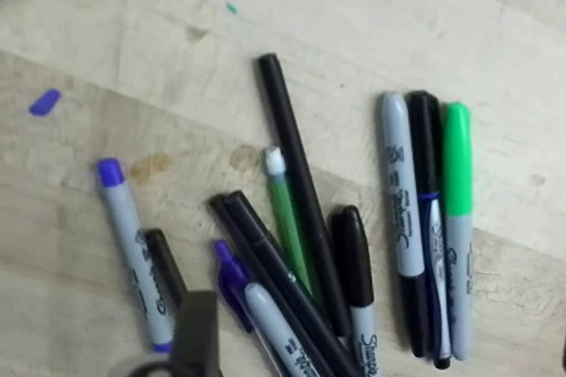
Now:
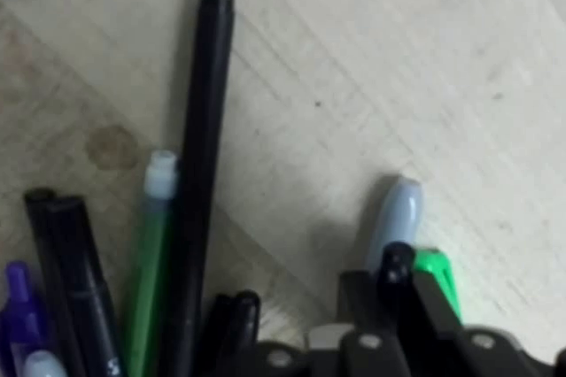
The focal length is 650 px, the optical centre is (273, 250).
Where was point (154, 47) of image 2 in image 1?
[244, 96]
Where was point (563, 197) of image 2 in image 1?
[509, 72]
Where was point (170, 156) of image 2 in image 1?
[275, 148]
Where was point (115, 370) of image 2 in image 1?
[293, 278]
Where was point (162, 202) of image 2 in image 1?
[280, 175]
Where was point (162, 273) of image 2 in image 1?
[296, 215]
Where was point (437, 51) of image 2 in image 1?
[394, 28]
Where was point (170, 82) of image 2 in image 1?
[259, 110]
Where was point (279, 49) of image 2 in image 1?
[308, 67]
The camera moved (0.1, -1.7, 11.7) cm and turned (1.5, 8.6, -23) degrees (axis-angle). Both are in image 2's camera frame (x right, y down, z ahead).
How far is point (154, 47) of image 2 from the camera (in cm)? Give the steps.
Match in image 1: (244, 96)
Lens distortion: small
Corrected for the turn = (244, 96) rotated by (-1.5, -8.6, 23) degrees = (208, 93)
Disparity in x = 208 - 154 = 54 px
Pixels from centre = 208 - 273 = -65 px
Depth = (focal length × move right - pixels from centre × move ahead) / disparity = (650 × 0.1 - (-65) × 11.7) / 54 = (65 - (-760.5)) / 54 = 825.5 / 54 = 15.3 cm
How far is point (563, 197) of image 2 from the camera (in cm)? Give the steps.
Match in image 1: (509, 72)
Lens distortion: small
Corrected for the turn = (509, 72) rotated by (-1.5, -8.6, 23) degrees = (449, 180)
Disparity in x = 449 - 563 = -114 px
Pixels from centre = 449 - 273 = 176 px
Depth = (focal length × move right - pixels from centre × move ahead) / disparity = (650 × 0.1 - 176 × 11.7) / (-114) = (65 - 2059.2) / (-114) = -1994.2 / (-114) = 17.5 cm
